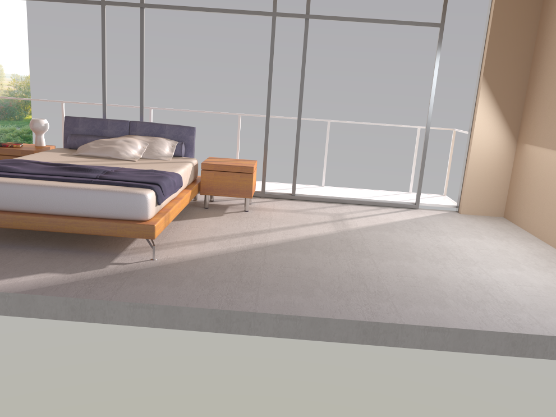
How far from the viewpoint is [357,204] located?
6.89m

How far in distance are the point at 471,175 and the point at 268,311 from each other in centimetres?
434

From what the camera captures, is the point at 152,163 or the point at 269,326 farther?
the point at 152,163

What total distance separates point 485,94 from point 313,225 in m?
2.90

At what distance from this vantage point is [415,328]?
11.0ft

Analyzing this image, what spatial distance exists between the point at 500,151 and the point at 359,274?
350cm

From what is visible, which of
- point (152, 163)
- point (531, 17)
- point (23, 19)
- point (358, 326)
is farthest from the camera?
point (23, 19)

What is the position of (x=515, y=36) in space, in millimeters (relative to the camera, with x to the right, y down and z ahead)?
(2960, -2141, 6231)

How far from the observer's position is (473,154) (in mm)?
6580

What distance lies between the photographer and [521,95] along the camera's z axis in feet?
21.0

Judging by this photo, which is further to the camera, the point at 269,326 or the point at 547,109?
the point at 547,109

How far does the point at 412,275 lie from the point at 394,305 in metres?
0.72

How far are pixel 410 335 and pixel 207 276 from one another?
1589 mm

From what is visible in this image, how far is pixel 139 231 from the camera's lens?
415cm

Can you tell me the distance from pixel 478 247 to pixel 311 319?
271cm

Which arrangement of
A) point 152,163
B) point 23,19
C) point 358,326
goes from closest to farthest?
1. point 358,326
2. point 152,163
3. point 23,19

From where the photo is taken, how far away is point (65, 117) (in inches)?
249

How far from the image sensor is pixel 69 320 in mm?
3417

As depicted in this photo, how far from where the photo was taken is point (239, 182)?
5.94m

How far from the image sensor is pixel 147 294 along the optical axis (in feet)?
11.5

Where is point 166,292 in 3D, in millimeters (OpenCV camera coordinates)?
(-799, 605, 3571)

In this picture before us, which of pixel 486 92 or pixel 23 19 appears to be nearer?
pixel 486 92

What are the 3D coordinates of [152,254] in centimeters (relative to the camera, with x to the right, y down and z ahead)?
(-110, 40, 434)
